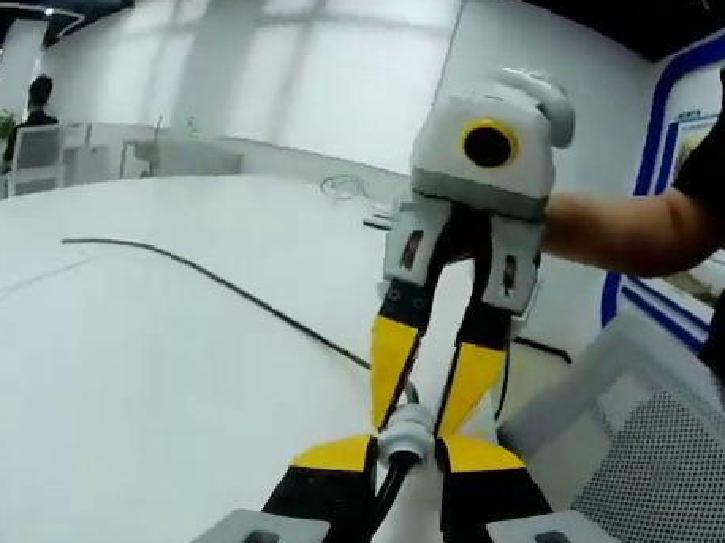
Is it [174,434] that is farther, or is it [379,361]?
[174,434]

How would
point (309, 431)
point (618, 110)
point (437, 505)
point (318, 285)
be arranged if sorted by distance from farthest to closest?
1. point (618, 110)
2. point (318, 285)
3. point (309, 431)
4. point (437, 505)

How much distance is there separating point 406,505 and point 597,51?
3.01 metres

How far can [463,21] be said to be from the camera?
77.12 inches

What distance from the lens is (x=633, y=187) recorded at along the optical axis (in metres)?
1.90

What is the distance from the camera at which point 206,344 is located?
30.7cm

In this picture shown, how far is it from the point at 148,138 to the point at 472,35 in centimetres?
316.8

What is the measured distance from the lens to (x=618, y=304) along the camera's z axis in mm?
1920

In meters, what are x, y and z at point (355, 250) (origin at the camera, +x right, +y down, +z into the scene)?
(-0.017, -0.048, 0.781)

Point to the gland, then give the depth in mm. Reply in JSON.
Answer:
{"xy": [402, 442], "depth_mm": 113}

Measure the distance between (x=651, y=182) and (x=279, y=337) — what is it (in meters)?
2.65

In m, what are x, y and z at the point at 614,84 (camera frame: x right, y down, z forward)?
(1.880, -1.508, 1.745)

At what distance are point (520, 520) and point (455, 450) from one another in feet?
0.14

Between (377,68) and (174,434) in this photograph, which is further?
(377,68)

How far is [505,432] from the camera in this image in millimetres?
274

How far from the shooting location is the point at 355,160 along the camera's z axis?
8.050 feet

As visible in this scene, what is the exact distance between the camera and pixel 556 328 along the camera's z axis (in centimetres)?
234.4

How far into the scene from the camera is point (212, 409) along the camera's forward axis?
0.23 m
